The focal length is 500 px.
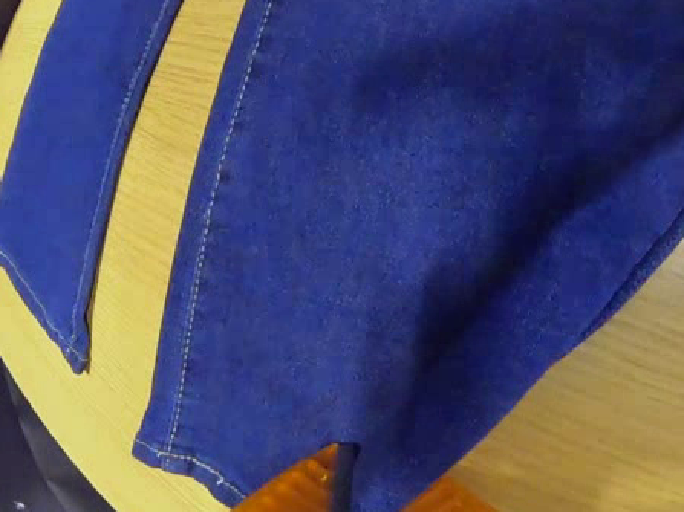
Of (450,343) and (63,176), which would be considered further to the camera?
(63,176)

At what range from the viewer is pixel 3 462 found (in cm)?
43.5

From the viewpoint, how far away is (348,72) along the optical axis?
0.484 feet

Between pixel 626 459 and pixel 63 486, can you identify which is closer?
pixel 626 459

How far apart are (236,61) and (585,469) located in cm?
19.9

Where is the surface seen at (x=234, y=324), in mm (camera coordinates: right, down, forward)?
(-39, 29, 175)

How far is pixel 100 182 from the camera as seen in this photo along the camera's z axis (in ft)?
0.78

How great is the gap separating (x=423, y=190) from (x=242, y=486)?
0.15 meters

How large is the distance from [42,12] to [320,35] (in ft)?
1.15

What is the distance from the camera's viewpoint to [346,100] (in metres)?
0.15

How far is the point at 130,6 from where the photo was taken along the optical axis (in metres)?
0.23

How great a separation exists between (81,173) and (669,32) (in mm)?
280

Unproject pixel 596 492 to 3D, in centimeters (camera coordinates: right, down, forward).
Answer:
(6.7, 7.4, 10.5)

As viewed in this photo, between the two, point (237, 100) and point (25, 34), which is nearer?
point (237, 100)

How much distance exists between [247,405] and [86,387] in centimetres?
15.2

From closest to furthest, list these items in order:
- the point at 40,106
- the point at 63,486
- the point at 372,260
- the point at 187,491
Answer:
the point at 372,260, the point at 187,491, the point at 40,106, the point at 63,486

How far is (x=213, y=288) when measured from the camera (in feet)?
0.60

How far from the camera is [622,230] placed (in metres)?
0.10

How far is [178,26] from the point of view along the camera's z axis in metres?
0.21

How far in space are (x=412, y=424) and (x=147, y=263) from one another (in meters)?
0.15

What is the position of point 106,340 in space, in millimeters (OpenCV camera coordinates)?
(-128, 53, 241)

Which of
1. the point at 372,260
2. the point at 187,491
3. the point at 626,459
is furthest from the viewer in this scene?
the point at 187,491

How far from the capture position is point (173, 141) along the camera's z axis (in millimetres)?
204
